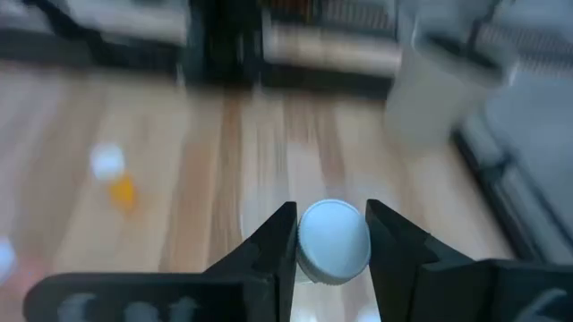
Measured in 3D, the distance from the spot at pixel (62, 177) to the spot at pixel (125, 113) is 113 mm.
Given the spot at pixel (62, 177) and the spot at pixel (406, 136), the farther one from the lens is the spot at pixel (406, 136).
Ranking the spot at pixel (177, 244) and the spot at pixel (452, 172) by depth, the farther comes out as the spot at pixel (452, 172).
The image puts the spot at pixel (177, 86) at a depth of 432 mm.
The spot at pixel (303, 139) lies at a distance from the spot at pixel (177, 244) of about 215 mm.
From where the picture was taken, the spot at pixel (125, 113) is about 382 mm away.
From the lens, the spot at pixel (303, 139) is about 414 mm away.
